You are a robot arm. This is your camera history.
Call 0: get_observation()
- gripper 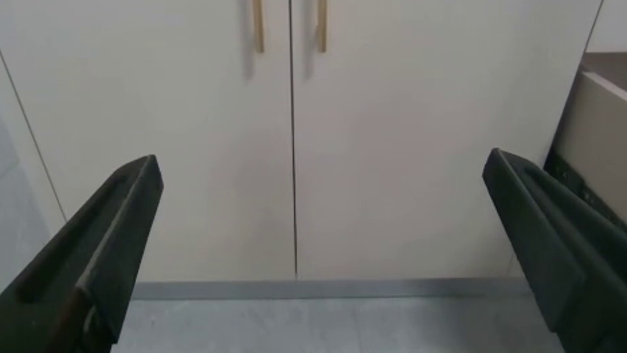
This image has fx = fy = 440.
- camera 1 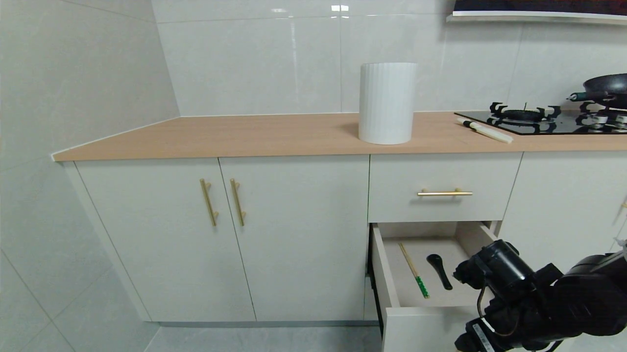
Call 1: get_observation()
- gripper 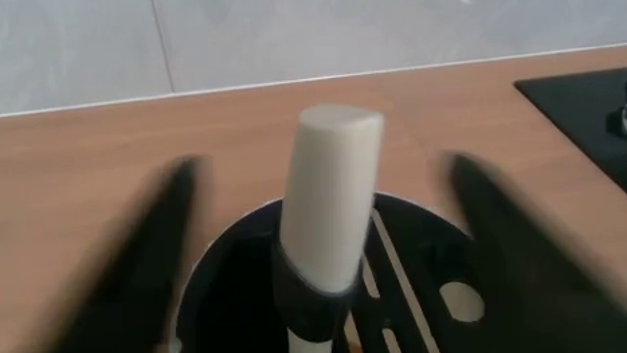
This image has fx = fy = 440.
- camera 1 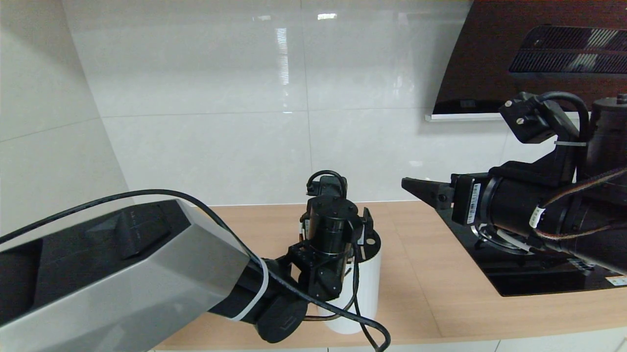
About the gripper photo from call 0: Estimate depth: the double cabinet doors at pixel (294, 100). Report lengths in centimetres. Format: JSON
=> {"estimate_cm": 64}
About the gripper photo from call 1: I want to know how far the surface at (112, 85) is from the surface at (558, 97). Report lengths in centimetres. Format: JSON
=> {"estimate_cm": 62}
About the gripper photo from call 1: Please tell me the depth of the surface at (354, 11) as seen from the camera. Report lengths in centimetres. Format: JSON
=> {"estimate_cm": 62}
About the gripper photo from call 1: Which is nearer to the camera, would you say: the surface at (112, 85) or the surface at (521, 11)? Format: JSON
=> {"estimate": "surface at (112, 85)"}
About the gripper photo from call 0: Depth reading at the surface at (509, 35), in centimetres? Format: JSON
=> {"estimate_cm": 60}
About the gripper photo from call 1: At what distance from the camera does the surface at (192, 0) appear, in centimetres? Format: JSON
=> {"estimate_cm": 54}
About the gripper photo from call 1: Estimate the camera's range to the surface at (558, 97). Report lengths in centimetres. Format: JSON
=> {"estimate_cm": 64}
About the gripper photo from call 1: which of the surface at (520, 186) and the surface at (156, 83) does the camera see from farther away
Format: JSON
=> {"estimate": "surface at (156, 83)"}
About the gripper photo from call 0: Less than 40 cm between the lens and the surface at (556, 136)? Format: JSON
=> {"estimate": false}
